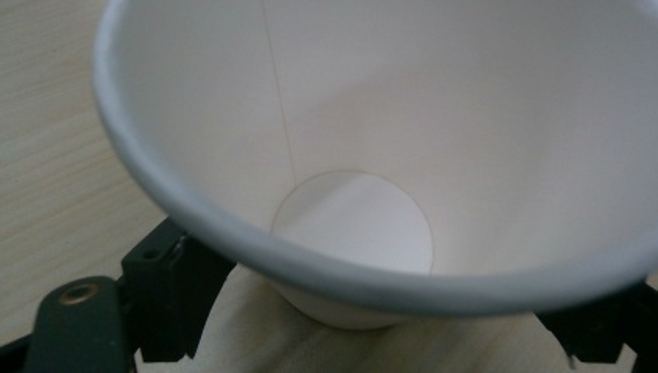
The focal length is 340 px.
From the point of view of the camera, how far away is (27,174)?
142mm

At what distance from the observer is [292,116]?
0.096m

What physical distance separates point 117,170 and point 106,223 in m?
0.025

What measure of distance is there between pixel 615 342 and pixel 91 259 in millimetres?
155

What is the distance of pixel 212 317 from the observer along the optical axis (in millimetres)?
116

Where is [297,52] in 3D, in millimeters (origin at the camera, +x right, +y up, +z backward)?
(-8, 34, -85)

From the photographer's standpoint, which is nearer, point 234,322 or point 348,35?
point 348,35

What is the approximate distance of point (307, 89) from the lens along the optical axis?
9.3 centimetres

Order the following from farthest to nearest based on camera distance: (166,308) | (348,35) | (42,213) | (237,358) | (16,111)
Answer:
(16,111) → (42,213) → (237,358) → (348,35) → (166,308)

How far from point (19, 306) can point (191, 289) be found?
0.303 feet

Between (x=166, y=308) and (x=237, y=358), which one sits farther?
(x=237, y=358)

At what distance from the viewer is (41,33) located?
0.188m

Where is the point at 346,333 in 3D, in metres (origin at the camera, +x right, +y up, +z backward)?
(0.006, -0.050, -0.115)

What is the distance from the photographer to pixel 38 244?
0.126 meters

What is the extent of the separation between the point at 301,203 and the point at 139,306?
0.211ft

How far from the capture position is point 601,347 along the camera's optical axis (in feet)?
0.213

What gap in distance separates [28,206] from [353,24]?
0.144 metres

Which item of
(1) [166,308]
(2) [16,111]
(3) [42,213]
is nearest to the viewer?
(1) [166,308]

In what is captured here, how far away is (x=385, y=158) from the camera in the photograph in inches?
4.36

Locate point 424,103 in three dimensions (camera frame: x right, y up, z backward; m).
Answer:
(0.026, 0.023, -0.092)

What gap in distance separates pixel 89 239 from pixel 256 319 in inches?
2.84

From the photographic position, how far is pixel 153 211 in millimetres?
136
